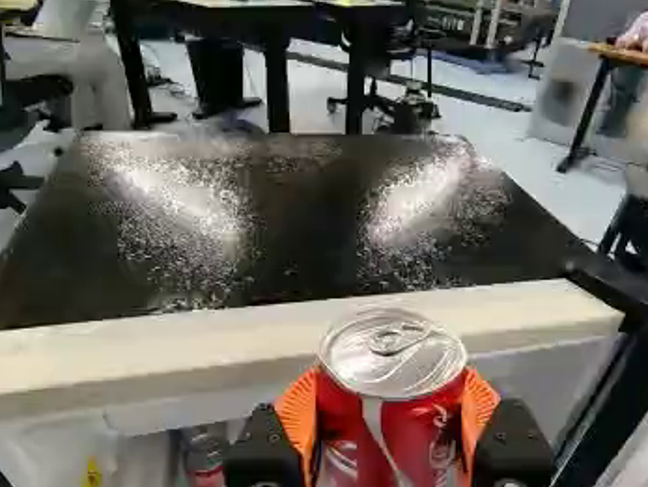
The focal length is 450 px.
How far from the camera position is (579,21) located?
2923 mm

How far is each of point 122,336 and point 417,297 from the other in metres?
0.185

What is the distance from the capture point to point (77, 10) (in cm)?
196.5

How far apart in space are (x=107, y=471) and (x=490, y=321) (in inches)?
13.34

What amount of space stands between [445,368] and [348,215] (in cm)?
26.1

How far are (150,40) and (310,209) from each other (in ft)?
17.281

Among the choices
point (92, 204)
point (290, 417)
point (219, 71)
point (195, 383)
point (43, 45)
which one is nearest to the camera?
point (290, 417)

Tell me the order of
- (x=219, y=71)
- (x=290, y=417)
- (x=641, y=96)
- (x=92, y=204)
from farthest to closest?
1. (x=219, y=71)
2. (x=641, y=96)
3. (x=92, y=204)
4. (x=290, y=417)

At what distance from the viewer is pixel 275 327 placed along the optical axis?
0.910ft

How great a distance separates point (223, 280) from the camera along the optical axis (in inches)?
12.53

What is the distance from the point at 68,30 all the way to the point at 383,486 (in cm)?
222.0

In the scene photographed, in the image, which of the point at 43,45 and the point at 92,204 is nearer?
the point at 92,204

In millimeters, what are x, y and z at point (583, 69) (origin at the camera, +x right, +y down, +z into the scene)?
(1789, -1195, 3035)

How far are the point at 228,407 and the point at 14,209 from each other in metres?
2.161

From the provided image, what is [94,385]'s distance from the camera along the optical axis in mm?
243

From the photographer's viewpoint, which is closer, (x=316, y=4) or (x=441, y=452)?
(x=441, y=452)

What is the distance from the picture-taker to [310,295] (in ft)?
1.005

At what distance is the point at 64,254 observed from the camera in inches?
13.34

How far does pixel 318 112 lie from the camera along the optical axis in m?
3.529

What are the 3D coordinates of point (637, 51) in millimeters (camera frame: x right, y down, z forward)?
(1776, -1094, 2461)

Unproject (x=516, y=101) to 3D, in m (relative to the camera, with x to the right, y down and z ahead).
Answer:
(1.829, -1.337, 4.234)

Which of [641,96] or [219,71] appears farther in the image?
[219,71]

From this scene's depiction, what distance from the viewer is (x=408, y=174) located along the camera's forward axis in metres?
0.499
